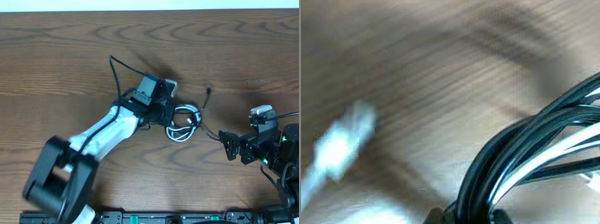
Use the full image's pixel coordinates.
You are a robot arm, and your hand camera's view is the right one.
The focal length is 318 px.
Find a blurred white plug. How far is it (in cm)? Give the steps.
Location: (347, 136)
Opposite edges: (319, 172), (371, 106)
Span in pixels = sqrt((371 - 319)^2 + (172 - 106)^2) = 84 px
True span ≈ 3.5 cm
Depth = focal length * true span / span in pixels = 318 * 3.5 / 84 = 13.2 cm
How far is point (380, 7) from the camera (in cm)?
14.3
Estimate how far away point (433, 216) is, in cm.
8.7
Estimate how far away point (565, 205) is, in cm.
17.5
